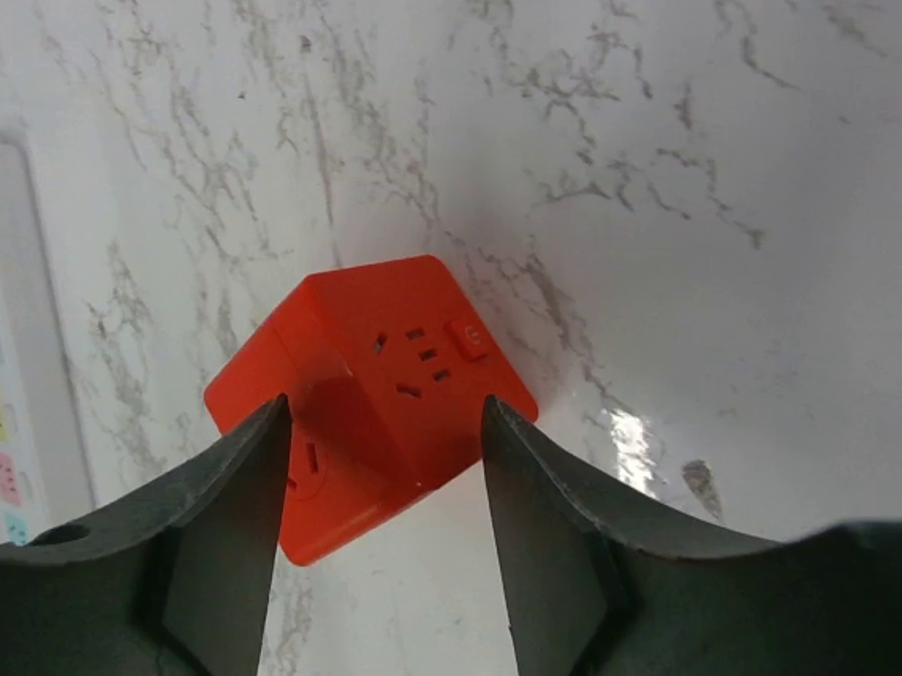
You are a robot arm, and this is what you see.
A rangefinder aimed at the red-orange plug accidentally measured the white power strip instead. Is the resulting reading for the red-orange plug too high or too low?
too high
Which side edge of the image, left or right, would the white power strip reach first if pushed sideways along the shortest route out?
left
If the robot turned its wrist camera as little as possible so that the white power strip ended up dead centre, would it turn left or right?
left
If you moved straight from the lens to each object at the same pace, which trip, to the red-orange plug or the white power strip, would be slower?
the white power strip
